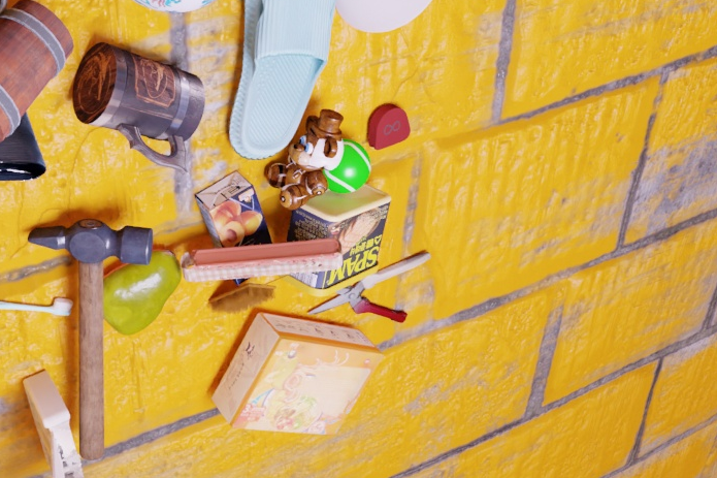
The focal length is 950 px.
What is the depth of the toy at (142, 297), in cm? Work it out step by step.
Edge pixels: (171, 252), (109, 324)
Real size parallel to the image plane ~ 11.0 cm
Size in the image = sqrt((171 - 109)**2 + (324 - 252)**2) = 95 px
Depth = focal length * real size / size in the image = 950 * 11.0 / 95 = 110.0 cm
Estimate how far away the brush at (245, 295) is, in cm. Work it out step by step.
Edge pixels: (211, 310), (270, 284)
Real size parallel to the image plane ~ 7.8 cm
Size in the image = sqrt((270 - 211)**2 + (310 - 284)**2) = 64 px
Depth = focal length * real size / size in the image = 950 * 7.8 / 64 = 115.8 cm
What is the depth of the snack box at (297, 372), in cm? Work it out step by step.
Edge pixels: (221, 376), (370, 374)
Real size parallel to the image plane ~ 20.2 cm
Size in the image = sqrt((370 - 221)**2 + (376 - 374)**2) = 149 px
Depth = focal length * real size / size in the image = 950 * 20.2 / 149 = 128.8 cm
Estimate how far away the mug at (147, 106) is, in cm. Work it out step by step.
Edge pixels: (73, 80), (199, 124)
Real size parallel to the image plane ~ 13.1 cm
Size in the image = sqrt((199 - 73)**2 + (124 - 80)**2) = 133 px
Depth = focal length * real size / size in the image = 950 * 13.1 / 133 = 93.6 cm
